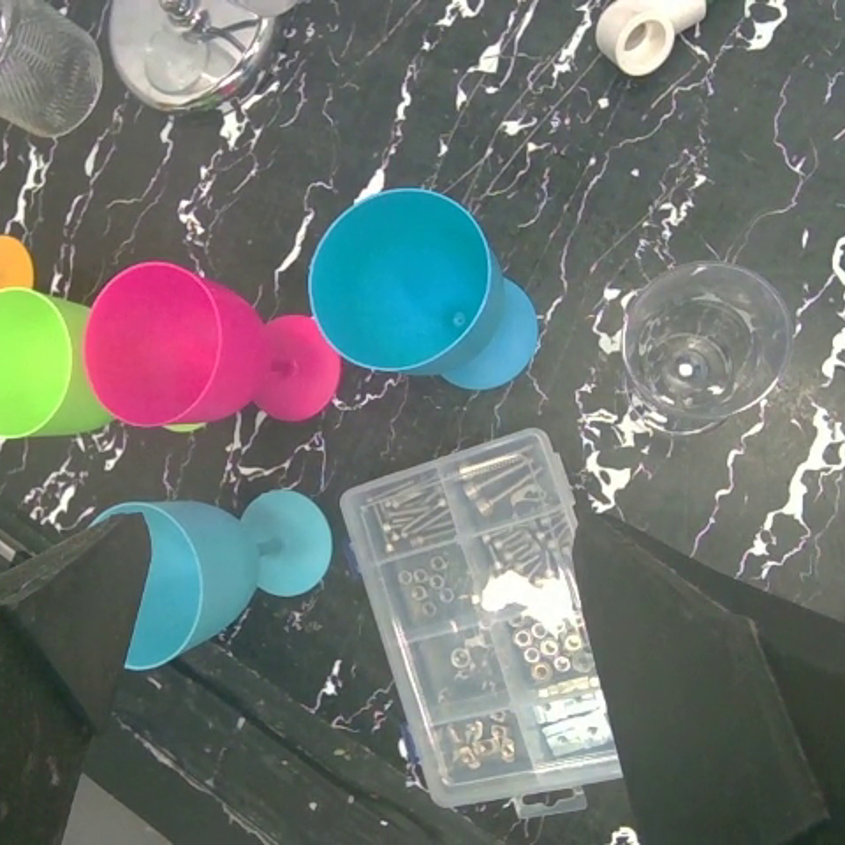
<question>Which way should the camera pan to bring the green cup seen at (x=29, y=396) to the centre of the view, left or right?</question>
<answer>left</answer>
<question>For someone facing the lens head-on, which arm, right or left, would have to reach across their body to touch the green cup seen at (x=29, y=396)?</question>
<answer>left</answer>
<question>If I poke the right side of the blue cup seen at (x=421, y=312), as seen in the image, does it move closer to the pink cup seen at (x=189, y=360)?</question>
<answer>yes</answer>
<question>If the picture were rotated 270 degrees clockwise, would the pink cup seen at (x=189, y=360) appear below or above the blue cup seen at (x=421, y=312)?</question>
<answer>below</answer>
